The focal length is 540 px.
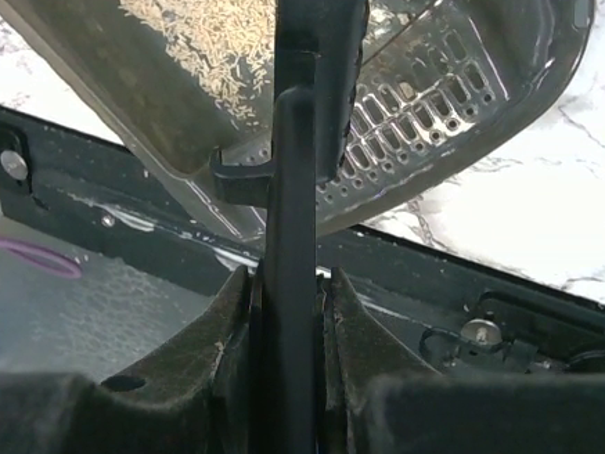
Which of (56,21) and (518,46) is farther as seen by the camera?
(56,21)

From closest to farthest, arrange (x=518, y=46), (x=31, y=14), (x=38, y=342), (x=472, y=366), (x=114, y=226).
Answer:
1. (x=518, y=46)
2. (x=31, y=14)
3. (x=472, y=366)
4. (x=114, y=226)
5. (x=38, y=342)

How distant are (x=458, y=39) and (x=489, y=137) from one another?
0.048 meters

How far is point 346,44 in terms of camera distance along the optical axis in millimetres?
154

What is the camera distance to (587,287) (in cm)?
35.0

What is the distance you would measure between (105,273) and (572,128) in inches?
17.05

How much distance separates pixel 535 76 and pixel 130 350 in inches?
20.12

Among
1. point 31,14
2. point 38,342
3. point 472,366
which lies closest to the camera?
point 31,14

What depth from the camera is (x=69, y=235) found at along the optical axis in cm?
53.0

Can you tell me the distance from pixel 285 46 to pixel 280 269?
2.76 inches

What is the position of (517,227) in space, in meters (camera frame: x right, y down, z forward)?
(0.139, 0.000, 0.347)

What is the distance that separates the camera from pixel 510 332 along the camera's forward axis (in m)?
0.392

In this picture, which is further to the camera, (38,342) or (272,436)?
(38,342)

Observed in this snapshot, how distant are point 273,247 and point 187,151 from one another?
24.8 cm

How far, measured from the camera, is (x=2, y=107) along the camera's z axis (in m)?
0.478

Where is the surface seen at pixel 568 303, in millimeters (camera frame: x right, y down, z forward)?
(180, 52, 362)

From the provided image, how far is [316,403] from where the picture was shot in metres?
0.102

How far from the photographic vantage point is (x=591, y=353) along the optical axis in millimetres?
360

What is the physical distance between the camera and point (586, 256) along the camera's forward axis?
33.9cm

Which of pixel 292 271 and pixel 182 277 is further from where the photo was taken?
pixel 182 277

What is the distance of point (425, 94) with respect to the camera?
25.1 centimetres

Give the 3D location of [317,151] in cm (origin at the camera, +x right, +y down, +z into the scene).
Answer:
(0.5, -2.4, 17.4)

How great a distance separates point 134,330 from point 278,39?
480 mm
